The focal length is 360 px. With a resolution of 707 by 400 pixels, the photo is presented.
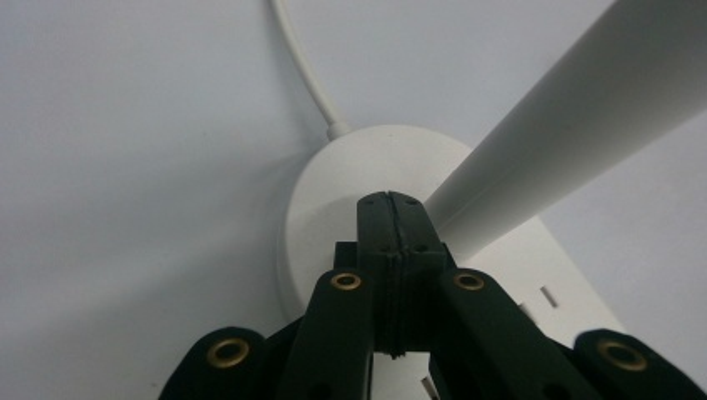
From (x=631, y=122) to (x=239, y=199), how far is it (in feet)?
0.412

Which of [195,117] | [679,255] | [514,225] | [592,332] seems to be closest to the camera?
[592,332]

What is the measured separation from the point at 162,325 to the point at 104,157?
2.73 inches

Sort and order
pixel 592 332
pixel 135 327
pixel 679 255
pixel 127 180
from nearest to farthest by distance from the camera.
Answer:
pixel 592 332, pixel 135 327, pixel 127 180, pixel 679 255

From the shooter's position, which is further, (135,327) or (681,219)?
(681,219)

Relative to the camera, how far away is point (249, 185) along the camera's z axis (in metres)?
0.148

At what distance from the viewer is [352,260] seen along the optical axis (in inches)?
3.37

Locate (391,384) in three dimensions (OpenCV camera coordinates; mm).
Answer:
(9, 42, 83)

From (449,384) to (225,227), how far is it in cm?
9.9

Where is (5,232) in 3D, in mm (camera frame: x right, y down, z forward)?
(-114, 11, 118)

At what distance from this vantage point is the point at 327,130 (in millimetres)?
159

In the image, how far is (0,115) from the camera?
0.441 feet

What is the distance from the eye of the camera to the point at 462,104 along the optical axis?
0.209m

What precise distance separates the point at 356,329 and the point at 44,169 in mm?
136

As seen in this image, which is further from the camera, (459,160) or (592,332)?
(459,160)

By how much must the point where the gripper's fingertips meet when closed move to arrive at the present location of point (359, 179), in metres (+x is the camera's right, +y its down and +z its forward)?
(-0.008, -0.015, 0.014)

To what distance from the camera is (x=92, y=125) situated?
142mm

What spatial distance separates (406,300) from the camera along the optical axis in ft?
0.255

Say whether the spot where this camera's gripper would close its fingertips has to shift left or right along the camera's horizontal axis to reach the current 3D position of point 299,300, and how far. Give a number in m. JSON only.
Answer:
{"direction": "left", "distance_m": 0.025}

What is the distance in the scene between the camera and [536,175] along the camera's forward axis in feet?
0.239

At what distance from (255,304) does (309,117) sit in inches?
3.52

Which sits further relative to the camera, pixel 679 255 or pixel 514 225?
pixel 679 255

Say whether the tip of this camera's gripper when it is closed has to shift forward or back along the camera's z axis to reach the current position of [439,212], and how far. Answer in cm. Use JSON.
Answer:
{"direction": "back", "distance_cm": 2.9}

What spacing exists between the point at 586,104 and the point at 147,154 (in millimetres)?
146

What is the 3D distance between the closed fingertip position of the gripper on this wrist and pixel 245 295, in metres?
0.057

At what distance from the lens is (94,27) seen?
163 mm

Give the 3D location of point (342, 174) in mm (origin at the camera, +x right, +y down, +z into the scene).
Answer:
(-4, -9, 127)
